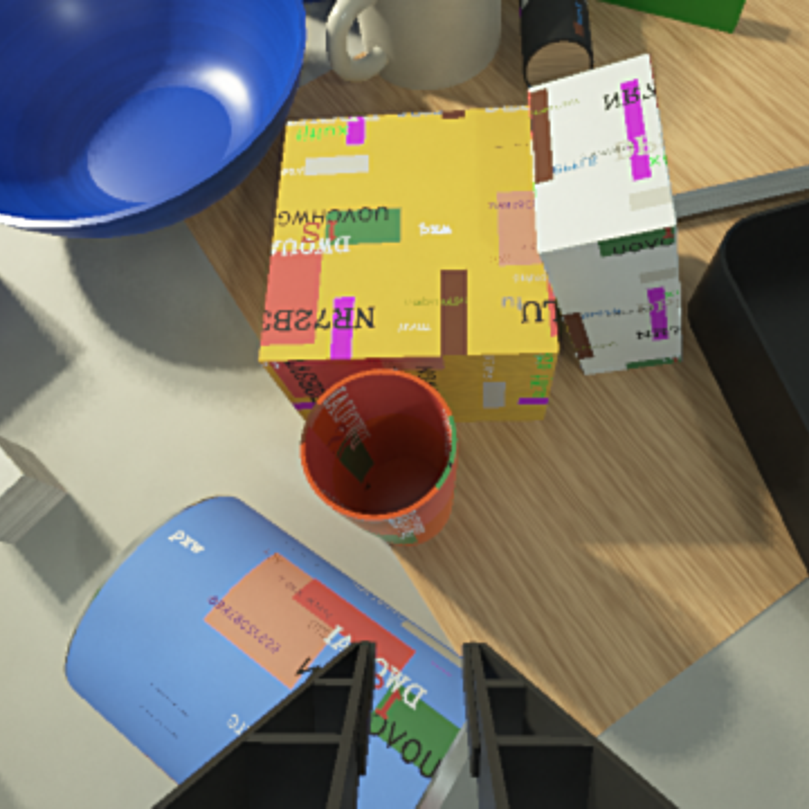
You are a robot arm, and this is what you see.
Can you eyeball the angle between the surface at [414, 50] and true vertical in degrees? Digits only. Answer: 0
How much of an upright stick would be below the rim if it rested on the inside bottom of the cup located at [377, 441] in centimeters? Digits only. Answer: 6.9
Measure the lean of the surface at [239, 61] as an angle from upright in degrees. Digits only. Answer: 52
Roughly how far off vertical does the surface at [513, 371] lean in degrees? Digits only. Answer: 0
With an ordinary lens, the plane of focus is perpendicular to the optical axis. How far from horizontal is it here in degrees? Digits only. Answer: 23
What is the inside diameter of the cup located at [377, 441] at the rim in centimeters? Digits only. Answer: 4.3
